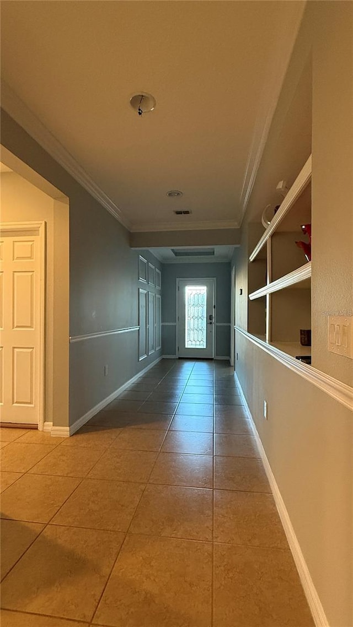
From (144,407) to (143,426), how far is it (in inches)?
23.1

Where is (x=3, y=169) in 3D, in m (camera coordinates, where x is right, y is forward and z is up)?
(-1.58, 2.68, 1.31)

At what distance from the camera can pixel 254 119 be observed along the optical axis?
6.45ft

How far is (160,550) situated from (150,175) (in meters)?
2.87

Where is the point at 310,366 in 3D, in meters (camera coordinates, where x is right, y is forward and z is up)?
(0.54, 1.17, -0.21)

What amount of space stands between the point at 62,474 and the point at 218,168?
9.12 ft

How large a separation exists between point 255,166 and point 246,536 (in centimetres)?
262

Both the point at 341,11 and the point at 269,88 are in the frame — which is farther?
the point at 269,88

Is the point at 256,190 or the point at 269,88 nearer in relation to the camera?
the point at 269,88

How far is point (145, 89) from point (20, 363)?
2.50m

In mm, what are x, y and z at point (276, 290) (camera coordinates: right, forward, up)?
(680, 2010, 156)

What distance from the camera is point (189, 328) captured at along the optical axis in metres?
7.39

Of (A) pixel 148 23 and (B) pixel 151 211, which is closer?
(A) pixel 148 23

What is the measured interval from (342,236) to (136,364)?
431 cm

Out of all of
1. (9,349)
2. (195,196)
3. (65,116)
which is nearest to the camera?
(65,116)

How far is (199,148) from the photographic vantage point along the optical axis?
2365mm

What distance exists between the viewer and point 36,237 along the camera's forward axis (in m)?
2.79

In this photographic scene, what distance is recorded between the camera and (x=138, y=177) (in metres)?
2.89

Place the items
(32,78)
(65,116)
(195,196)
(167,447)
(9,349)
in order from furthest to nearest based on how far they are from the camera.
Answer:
(195,196)
(9,349)
(167,447)
(65,116)
(32,78)

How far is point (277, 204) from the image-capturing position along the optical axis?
2.69m

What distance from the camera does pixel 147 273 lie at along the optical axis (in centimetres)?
574

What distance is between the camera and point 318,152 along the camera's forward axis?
108 centimetres

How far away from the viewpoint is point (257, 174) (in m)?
2.57
